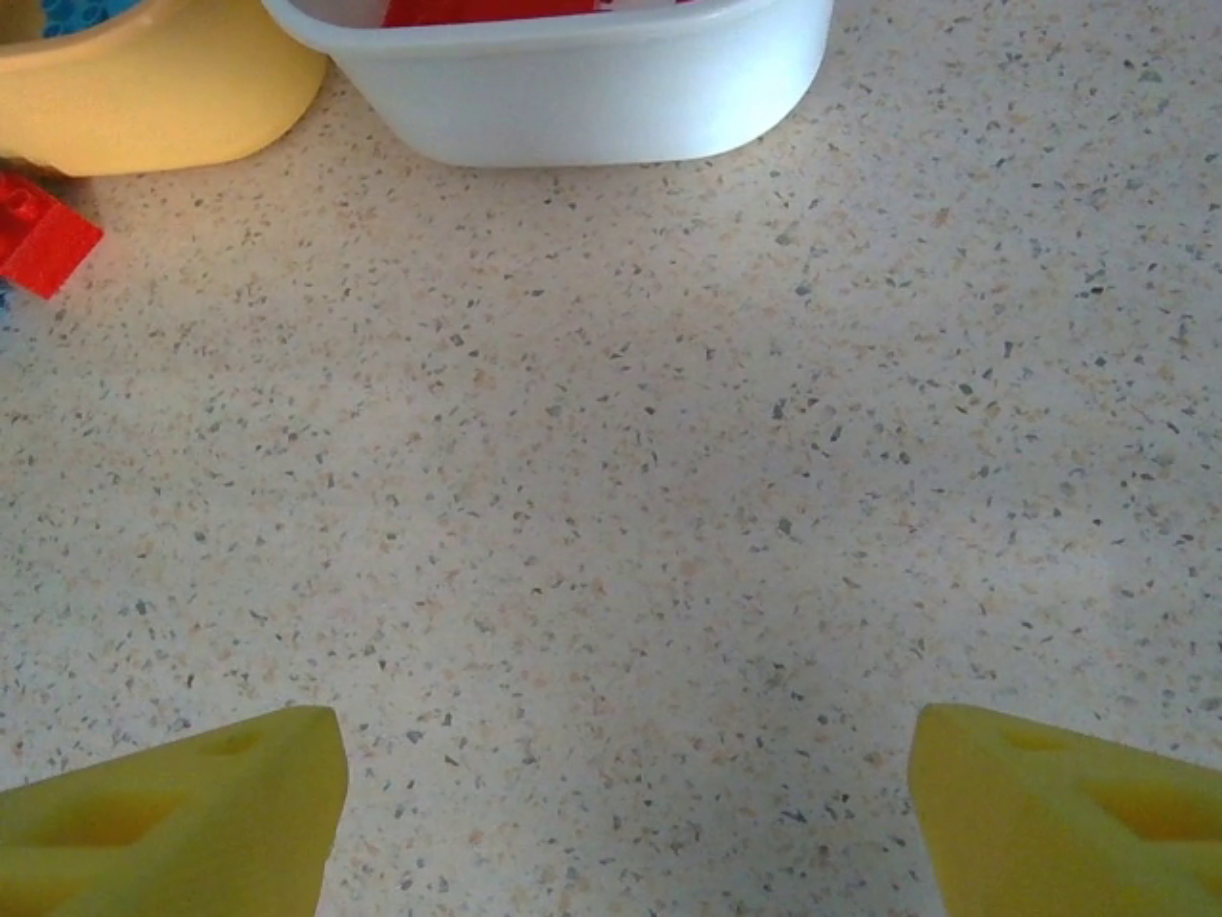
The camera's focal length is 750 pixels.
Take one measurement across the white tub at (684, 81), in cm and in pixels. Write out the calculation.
Actual size ≈ 12.7 cm
Edge pixels: (354, 83), (810, 83)
Size in pixels = 810 − 354 = 456 px
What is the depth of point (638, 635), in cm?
19.1
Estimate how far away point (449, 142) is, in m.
0.222
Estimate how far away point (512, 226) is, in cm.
23.5
